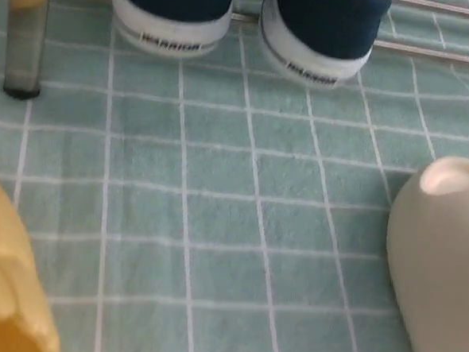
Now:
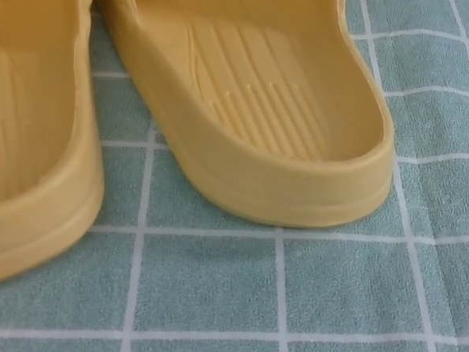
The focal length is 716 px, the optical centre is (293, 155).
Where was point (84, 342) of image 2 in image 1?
out of view
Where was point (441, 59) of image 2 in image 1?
out of view
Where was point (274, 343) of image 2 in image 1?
out of view
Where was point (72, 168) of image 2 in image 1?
out of view
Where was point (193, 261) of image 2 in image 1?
out of view
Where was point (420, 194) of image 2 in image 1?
out of view
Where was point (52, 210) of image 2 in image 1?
out of view
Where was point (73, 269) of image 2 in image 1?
out of view
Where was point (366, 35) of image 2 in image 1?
out of view
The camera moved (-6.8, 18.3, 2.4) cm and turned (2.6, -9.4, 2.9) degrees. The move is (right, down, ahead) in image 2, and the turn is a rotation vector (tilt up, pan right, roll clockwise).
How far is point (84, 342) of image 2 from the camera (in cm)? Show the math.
Match in image 1: out of view, so can't triangulate
Depth ≈ 21.3 cm
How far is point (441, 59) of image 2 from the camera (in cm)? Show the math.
Match in image 1: out of view, so can't triangulate
Depth ≈ 33.1 cm
